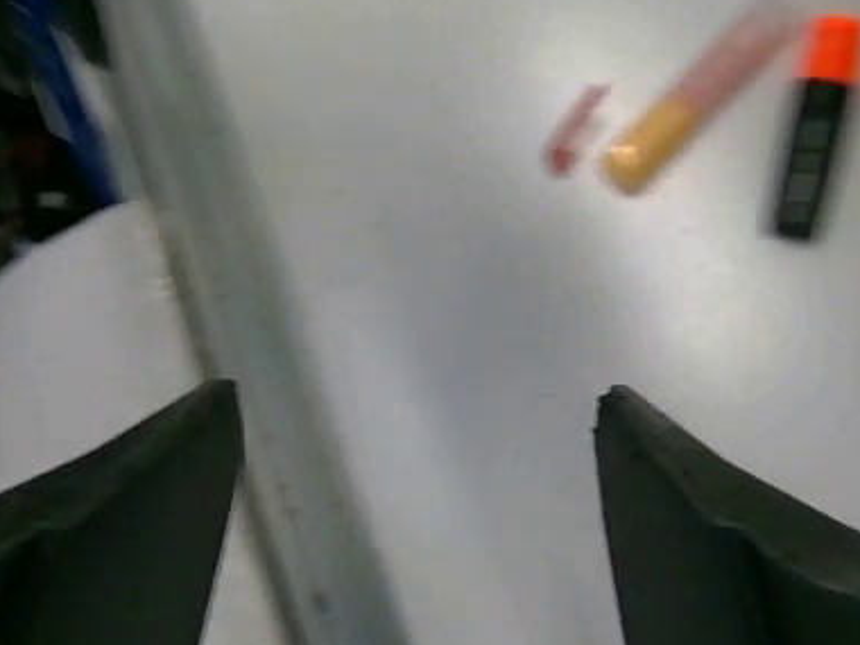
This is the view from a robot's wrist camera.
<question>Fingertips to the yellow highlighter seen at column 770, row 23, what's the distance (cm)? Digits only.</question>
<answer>35.9</answer>
